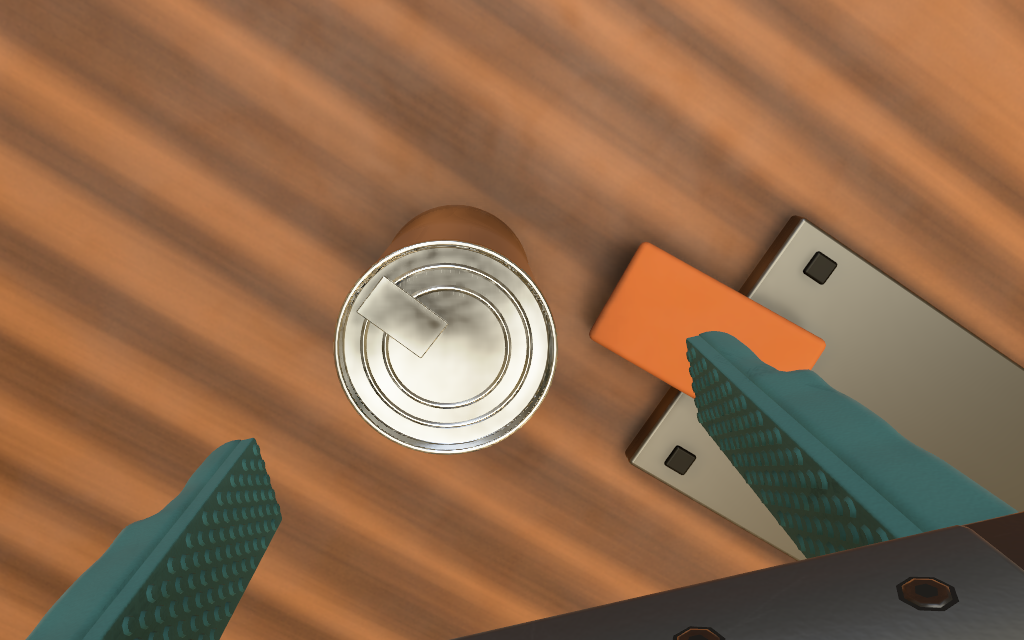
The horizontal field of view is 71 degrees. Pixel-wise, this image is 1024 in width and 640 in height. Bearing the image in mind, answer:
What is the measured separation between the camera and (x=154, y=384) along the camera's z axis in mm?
336

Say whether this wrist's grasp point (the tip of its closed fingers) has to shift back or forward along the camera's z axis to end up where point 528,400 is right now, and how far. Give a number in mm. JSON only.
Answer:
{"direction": "forward", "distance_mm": 41}

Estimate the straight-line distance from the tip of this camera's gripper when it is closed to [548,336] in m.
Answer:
0.05

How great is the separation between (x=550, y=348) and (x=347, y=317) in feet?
0.20

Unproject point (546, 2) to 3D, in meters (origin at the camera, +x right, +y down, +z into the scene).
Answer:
(0.015, -0.135, 0.304)

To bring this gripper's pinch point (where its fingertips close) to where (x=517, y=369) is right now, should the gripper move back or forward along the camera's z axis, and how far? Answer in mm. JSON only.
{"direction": "forward", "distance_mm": 38}

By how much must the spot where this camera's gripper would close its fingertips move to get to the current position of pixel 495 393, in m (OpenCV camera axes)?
(0.003, -0.005, 0.040)

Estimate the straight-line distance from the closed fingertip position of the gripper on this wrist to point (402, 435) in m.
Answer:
0.05

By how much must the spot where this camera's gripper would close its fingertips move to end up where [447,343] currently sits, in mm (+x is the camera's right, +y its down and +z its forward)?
(-12, -21, 35)

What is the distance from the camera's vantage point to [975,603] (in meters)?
0.06

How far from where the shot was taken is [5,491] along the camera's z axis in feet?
1.13

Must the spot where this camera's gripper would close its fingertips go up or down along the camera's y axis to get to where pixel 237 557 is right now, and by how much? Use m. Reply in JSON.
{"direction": "down", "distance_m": 0.024}

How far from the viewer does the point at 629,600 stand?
2.82 inches

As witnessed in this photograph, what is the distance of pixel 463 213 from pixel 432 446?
0.11 m

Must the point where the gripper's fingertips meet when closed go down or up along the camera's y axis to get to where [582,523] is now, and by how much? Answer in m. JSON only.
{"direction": "down", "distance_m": 0.076}

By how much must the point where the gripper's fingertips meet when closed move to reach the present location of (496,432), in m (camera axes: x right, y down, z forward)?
(0.003, 0.007, 0.042)

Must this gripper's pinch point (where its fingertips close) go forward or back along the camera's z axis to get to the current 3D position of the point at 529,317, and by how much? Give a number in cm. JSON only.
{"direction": "forward", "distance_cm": 3.4}

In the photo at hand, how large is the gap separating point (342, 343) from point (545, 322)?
0.203 feet

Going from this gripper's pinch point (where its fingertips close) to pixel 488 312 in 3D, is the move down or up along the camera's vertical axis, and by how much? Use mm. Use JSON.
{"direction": "up", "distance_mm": 30}

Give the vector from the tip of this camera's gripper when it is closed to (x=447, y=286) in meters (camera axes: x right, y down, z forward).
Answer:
(-0.011, -0.038, 0.030)
